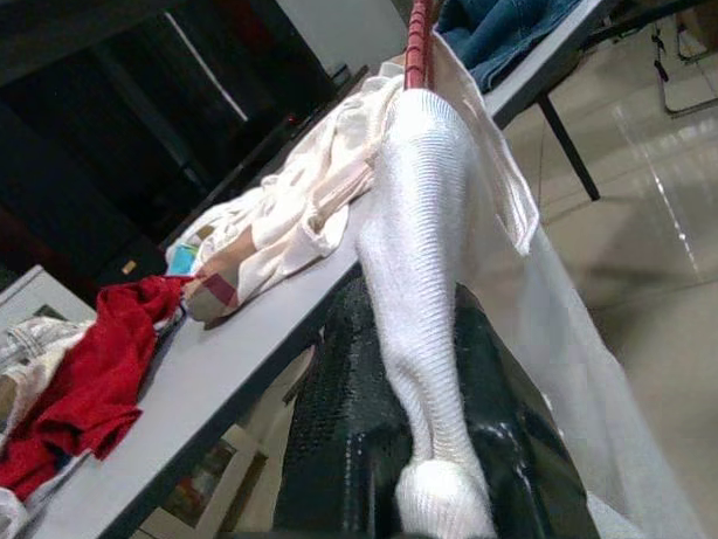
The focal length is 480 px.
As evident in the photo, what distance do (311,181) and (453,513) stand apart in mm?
584

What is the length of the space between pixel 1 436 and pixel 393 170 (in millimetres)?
512

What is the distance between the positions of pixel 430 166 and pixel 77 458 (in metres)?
0.492

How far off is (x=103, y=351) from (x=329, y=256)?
0.269 meters

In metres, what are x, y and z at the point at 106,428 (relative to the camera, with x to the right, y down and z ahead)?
(-0.219, 0.138, 0.415)

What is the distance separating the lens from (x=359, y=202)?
1.612 feet

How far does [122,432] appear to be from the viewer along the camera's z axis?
0.415 metres

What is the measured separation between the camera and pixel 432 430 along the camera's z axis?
0.058 meters

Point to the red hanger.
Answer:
[418, 35]

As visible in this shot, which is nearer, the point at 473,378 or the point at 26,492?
the point at 473,378

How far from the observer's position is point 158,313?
56.4 centimetres

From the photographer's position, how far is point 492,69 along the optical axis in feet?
1.529

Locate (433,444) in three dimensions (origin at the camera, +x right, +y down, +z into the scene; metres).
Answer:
(0.009, 0.022, 0.058)

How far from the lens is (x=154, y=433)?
37.3 centimetres

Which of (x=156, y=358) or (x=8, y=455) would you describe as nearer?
(x=8, y=455)

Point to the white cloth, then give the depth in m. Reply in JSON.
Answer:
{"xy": [428, 339], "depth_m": 0.060}

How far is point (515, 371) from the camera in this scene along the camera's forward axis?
0.067m

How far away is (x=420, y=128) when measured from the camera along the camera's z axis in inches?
2.76

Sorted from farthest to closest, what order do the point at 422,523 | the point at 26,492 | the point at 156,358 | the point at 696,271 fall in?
the point at 696,271
the point at 156,358
the point at 26,492
the point at 422,523
